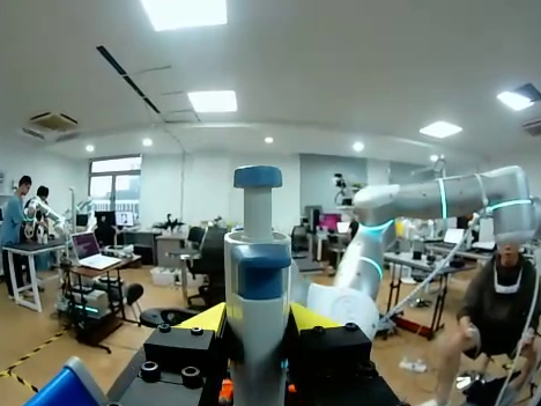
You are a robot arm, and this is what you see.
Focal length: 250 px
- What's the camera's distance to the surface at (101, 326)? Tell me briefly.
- 1.75 meters, roughly.
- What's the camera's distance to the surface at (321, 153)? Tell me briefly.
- 5.54 meters, roughly.
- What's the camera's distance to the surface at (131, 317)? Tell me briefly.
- 2.13 meters, roughly.
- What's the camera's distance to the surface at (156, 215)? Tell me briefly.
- 4.97 meters, roughly.
